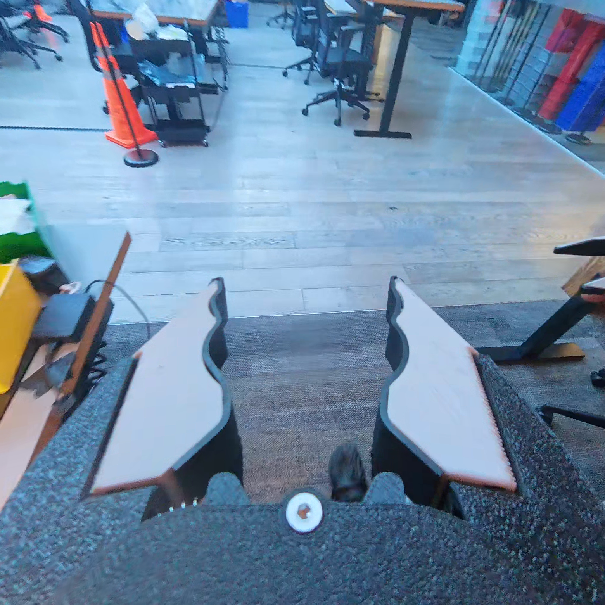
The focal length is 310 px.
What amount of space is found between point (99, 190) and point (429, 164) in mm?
2545

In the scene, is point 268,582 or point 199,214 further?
point 199,214

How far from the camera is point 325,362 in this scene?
134.8 centimetres

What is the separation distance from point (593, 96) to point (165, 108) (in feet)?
14.190

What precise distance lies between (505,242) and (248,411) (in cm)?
190.2

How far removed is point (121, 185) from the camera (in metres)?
2.188

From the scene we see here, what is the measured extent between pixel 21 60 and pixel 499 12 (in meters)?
5.903

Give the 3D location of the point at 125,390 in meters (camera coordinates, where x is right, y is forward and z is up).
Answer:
(-0.044, 0.080, -0.023)

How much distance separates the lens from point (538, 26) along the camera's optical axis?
359.0 centimetres

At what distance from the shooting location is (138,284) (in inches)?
62.38

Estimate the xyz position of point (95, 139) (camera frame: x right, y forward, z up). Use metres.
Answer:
(-1.645, 2.624, 1.298)

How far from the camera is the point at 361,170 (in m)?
2.556

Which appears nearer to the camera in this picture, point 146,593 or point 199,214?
point 146,593

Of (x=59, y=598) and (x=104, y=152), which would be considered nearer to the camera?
(x=59, y=598)

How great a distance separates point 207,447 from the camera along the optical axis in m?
0.066

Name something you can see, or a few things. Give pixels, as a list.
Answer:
- orange traffic cone [120,103]

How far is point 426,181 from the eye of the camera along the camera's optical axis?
2485 mm

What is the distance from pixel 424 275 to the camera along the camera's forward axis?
1.745 metres
